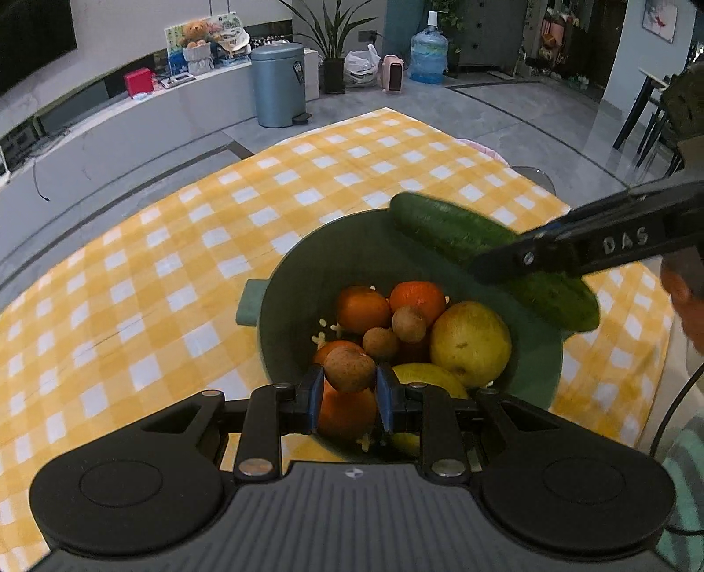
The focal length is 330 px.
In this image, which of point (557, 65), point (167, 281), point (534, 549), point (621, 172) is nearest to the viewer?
point (534, 549)

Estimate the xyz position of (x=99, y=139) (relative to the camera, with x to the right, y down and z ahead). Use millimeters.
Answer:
(-1101, -668, 986)

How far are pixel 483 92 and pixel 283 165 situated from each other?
2345mm

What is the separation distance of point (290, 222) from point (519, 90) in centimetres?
298.7

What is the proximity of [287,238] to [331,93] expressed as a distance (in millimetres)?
1787

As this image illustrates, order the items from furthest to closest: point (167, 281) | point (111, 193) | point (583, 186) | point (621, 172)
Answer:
point (621, 172) → point (583, 186) → point (111, 193) → point (167, 281)

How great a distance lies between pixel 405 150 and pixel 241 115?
4.379 ft

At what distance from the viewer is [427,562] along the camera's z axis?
3.6 centimetres

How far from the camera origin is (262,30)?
1.345 meters

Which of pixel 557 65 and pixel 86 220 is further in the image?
pixel 557 65

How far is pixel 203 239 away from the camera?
0.341m

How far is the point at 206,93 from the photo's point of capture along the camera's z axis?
3.990ft

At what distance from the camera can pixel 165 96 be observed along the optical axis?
109.4cm

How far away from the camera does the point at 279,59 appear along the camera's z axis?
1.137 meters

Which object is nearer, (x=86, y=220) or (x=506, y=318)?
(x=506, y=318)

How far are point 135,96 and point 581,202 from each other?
6.960 feet

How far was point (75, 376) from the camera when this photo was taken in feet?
0.749

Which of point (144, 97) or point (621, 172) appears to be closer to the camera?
point (144, 97)

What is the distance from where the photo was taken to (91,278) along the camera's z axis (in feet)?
0.990

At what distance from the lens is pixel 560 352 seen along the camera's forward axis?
0.574 feet

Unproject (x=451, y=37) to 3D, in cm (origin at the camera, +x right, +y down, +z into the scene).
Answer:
(75.4, -197.5, 188.0)

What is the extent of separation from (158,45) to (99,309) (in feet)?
5.293

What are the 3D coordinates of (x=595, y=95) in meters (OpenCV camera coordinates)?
(3.521, -2.875, 3.117)
